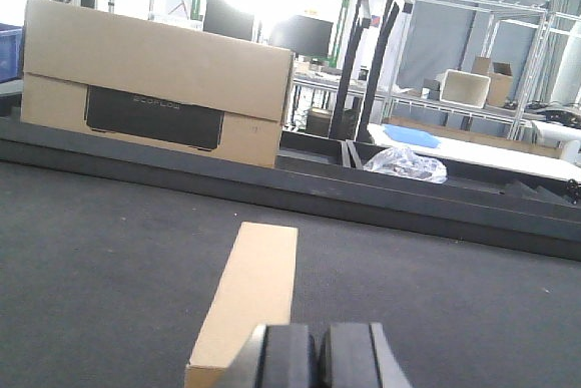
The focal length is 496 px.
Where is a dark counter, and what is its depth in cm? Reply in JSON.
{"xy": [482, 328], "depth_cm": 67.4}
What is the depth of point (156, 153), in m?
0.923
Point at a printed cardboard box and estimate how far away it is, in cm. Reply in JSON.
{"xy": [150, 86], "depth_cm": 91.1}
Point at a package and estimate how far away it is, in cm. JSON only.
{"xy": [248, 297], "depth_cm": 34.3}
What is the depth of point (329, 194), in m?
0.960
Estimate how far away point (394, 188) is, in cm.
120.5
